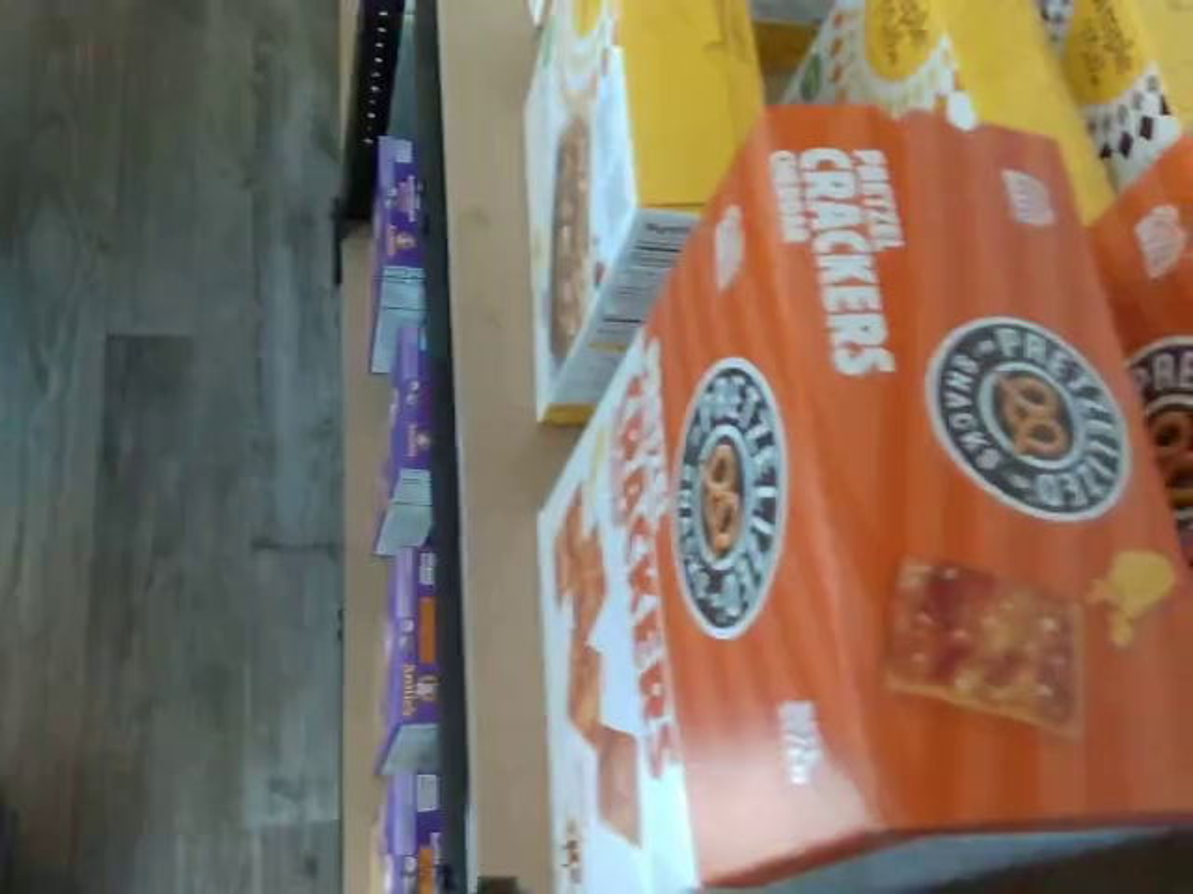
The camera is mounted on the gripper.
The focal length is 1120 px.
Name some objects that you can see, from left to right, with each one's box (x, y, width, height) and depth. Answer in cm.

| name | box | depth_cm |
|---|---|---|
| purple box | [369, 138, 56, 234] | 97.6 |
| purple box | [375, 328, 57, 227] | 99.3 |
| purple box | [378, 548, 62, 227] | 81.9 |
| purple box | [380, 773, 62, 121] | 77.9 |
| yellow cracker box | [524, 0, 238, 425] | 32.4 |
| orange cracker box | [539, 106, 654, 788] | 18.6 |
| yellow cracker box | [783, 0, 330, 224] | 37.6 |
| yellow cracker box | [1036, 0, 157, 188] | 41.4 |

